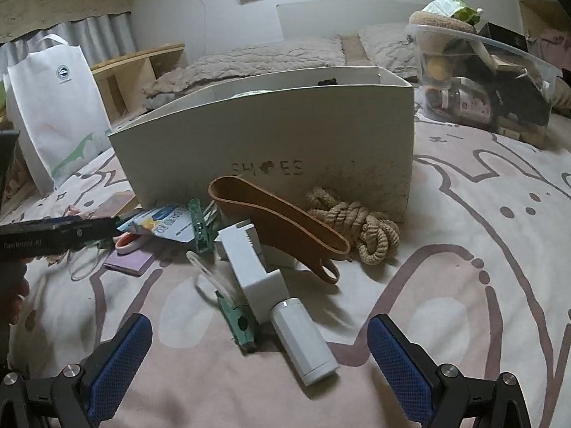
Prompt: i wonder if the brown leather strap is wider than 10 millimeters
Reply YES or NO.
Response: YES

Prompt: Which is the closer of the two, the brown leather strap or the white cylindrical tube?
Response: Looks like the white cylindrical tube.

